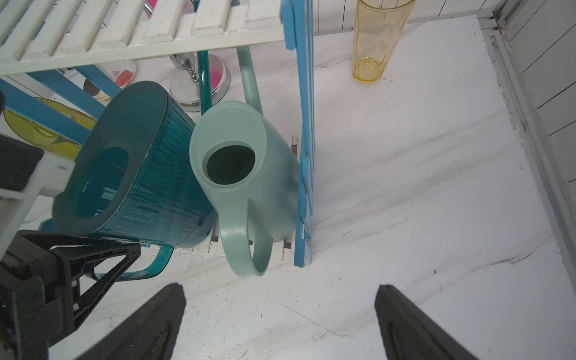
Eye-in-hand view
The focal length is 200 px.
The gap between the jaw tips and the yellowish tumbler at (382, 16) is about 365mm.
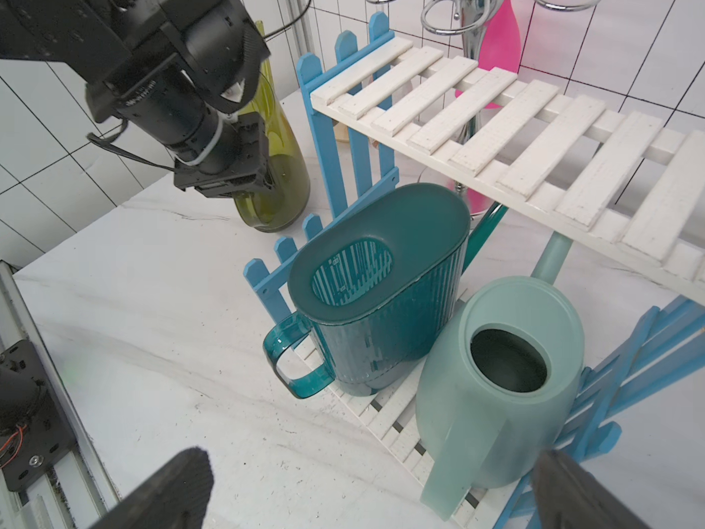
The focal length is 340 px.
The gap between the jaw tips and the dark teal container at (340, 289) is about 213mm.
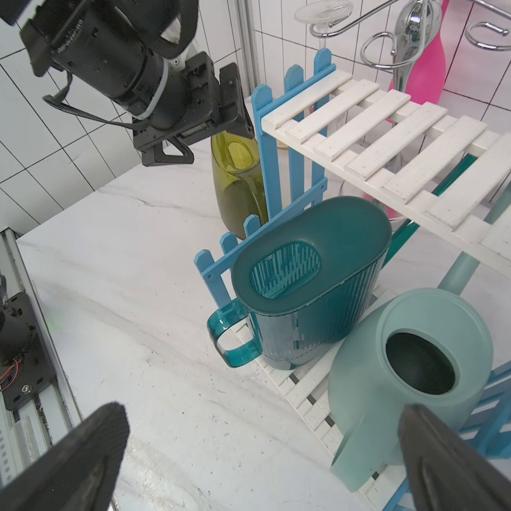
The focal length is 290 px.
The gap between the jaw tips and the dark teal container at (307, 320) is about 179mm.
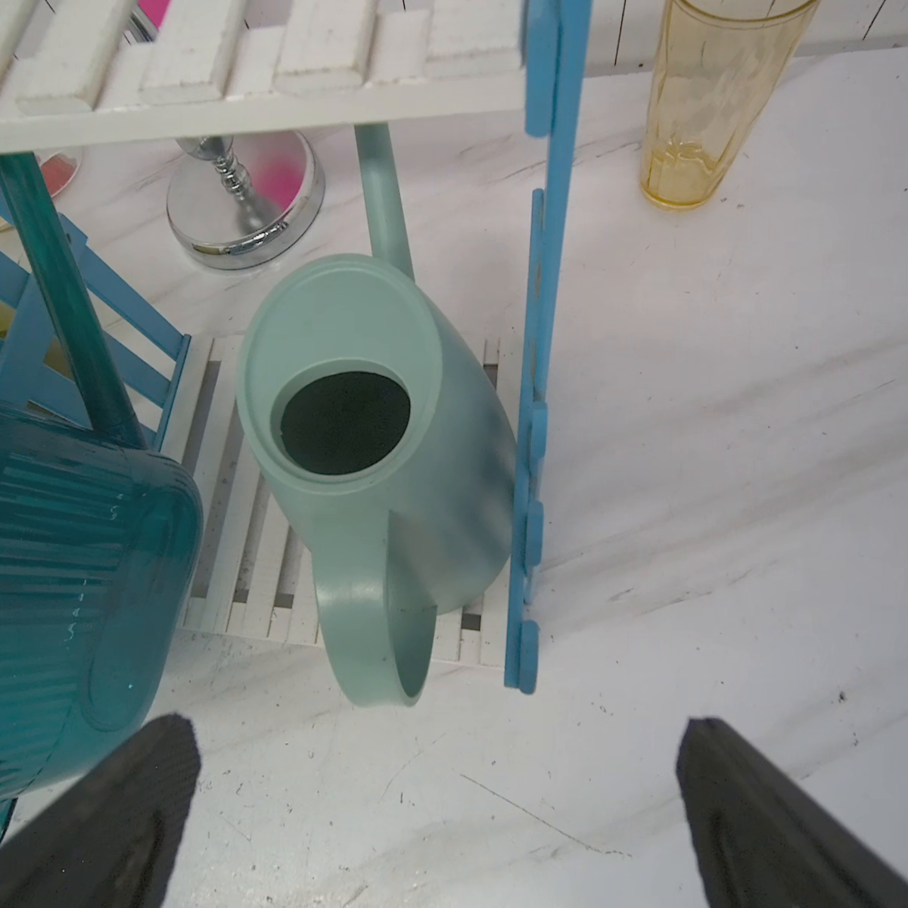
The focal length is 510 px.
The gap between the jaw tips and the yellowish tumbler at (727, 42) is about 365mm.
